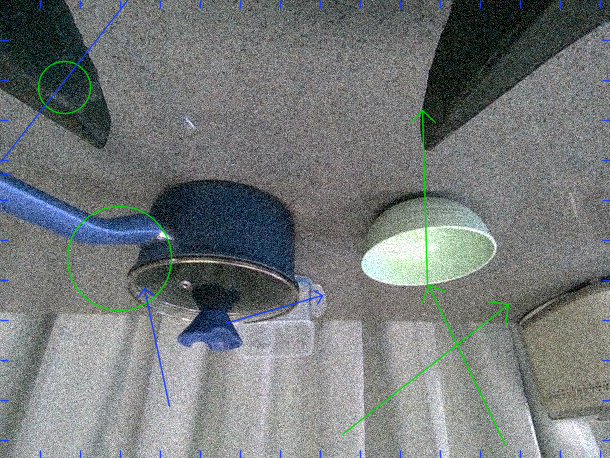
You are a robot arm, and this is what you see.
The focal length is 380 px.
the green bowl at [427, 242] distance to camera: 43.8 centimeters
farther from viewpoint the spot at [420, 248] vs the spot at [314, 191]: the spot at [420, 248]
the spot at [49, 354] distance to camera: 68.3 centimeters
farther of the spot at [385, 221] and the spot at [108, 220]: the spot at [385, 221]
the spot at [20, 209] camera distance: 23.4 centimeters
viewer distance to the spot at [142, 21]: 22.6 centimeters
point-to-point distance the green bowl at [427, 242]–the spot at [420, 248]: 1.0 centimeters
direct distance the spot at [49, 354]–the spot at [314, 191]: 62.4 centimeters
